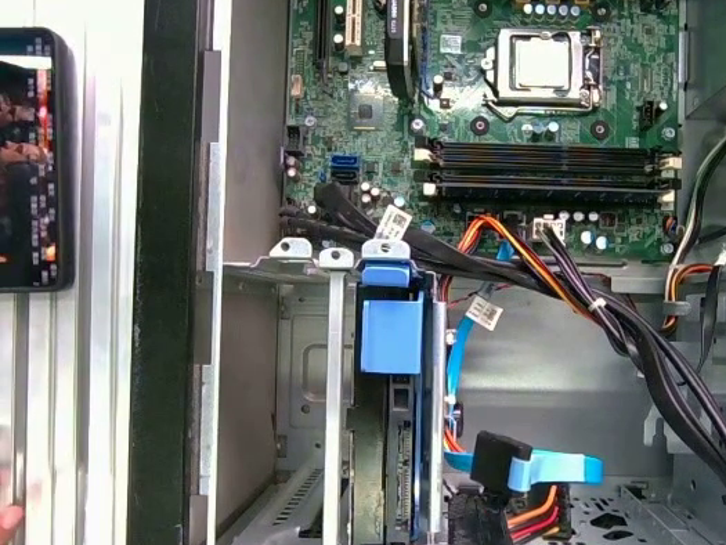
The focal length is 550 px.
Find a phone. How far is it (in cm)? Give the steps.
Location: (35, 61)
Edge pixels: (37, 28), (37, 291)
Size in the image = 291 - 28 = 263 px
Physical size ≈ 16.4 cm
Distance = focal length × physical size / size in the image = 550 × 16.4 / 263 = 34.3 cm
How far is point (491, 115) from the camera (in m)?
0.338
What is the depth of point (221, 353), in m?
0.248
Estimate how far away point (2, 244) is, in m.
0.339
